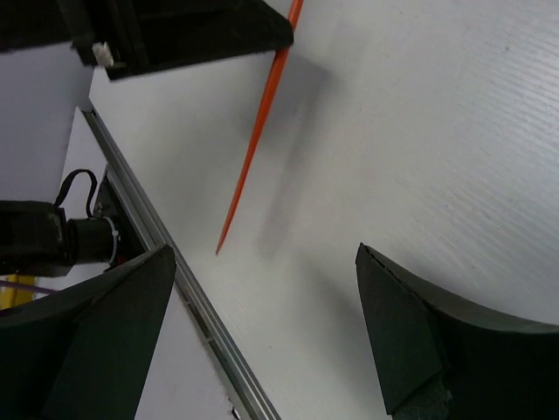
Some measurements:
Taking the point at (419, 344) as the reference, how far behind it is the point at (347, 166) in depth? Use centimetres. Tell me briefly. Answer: 14.6 centimetres more distance.
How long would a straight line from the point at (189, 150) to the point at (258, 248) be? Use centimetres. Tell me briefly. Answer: Around 14.6 centimetres, point to point.
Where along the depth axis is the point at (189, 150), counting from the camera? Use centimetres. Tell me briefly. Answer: About 36.8 centimetres from the camera.
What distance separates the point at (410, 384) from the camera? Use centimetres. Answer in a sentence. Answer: It's roughly 9.1 centimetres from the lens.
